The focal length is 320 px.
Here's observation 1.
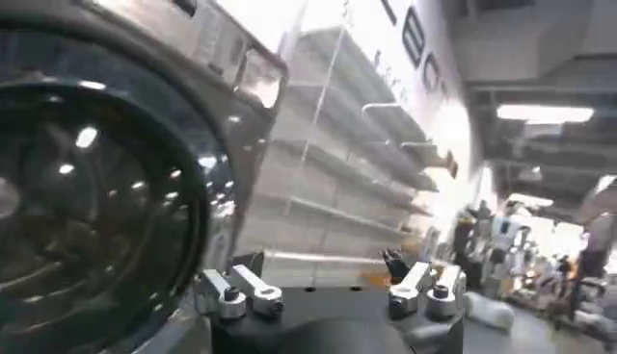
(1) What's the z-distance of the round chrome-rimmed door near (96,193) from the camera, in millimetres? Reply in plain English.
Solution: From where the picture was taken, the round chrome-rimmed door near (96,193) is about 530 millimetres away.
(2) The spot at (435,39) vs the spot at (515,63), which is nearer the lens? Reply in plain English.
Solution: Of the spot at (435,39) and the spot at (515,63), the lower depth value goes to the spot at (435,39).
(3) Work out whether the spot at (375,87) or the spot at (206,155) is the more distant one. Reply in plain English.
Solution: Of the two, the spot at (375,87) and the spot at (206,155), the farther is the spot at (375,87).
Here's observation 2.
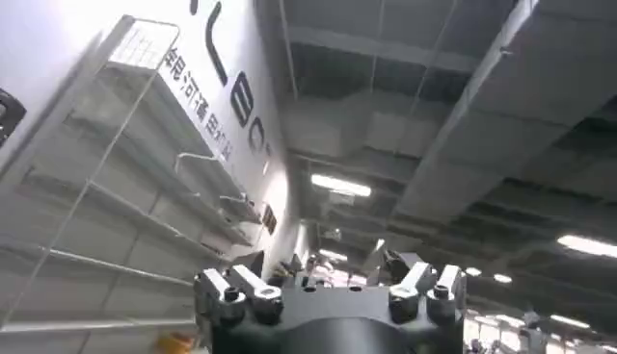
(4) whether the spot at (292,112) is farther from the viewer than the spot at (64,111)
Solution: Yes
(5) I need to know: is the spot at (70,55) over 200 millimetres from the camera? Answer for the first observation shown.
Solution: Yes
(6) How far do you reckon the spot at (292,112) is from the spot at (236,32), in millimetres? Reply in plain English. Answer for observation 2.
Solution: The straight-line distance between the spot at (292,112) and the spot at (236,32) is 2598 millimetres.
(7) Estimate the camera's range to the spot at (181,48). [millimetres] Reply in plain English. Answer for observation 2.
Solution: The spot at (181,48) has a depth from the camera of 2456 millimetres.
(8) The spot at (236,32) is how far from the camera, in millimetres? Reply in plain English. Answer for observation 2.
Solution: The estimated depth of the spot at (236,32) from the camera is 3225 millimetres.
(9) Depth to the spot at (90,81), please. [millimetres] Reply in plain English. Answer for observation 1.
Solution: In camera coordinates, the spot at (90,81) has a depth of 437 millimetres.
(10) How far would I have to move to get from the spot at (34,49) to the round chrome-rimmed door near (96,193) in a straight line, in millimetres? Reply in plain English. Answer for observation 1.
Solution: As the crow flies, the spot at (34,49) to the round chrome-rimmed door near (96,193) is 235 millimetres.
